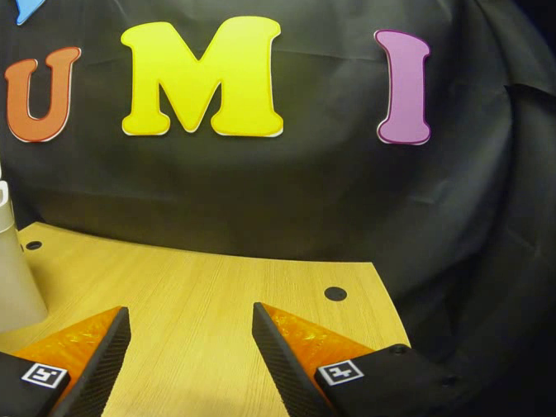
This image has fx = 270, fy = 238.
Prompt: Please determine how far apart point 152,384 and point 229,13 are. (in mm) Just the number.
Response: 808

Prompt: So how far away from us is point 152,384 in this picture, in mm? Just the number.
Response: 286

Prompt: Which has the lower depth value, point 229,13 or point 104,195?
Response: point 229,13

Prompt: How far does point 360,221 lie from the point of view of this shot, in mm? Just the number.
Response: 637

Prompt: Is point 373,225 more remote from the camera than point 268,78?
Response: Yes

